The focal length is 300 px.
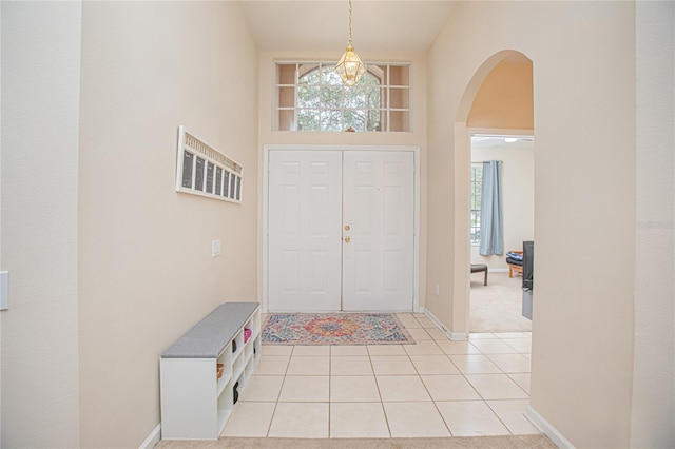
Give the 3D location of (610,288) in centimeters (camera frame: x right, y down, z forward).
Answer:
(116, 27, 126)

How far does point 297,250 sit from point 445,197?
6.15ft

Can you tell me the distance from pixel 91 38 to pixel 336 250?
3010 millimetres

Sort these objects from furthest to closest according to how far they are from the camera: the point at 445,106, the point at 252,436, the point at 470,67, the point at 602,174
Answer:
the point at 445,106
the point at 470,67
the point at 252,436
the point at 602,174

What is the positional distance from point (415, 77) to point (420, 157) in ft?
3.40

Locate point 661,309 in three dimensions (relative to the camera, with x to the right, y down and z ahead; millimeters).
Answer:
(1195, 313, 1091)

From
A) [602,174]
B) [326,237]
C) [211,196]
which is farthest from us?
[326,237]

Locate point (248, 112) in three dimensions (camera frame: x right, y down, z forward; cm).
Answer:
(-98, -124, 327)

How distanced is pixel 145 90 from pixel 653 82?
2127mm

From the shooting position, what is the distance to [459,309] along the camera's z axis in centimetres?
292

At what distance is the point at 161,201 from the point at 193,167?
401 millimetres

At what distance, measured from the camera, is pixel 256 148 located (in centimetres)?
366

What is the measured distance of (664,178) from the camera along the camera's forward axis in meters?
1.08

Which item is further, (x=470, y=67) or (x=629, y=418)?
(x=470, y=67)

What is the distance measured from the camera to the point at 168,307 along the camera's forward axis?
5.33 ft

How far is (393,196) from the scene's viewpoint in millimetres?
3785

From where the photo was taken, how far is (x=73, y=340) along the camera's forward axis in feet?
3.47

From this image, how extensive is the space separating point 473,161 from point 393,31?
435 cm

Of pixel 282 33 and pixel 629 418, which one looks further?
pixel 282 33

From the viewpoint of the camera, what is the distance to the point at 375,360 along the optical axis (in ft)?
8.20

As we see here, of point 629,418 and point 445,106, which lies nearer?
point 629,418

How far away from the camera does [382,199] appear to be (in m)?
3.79

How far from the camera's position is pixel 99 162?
1147mm
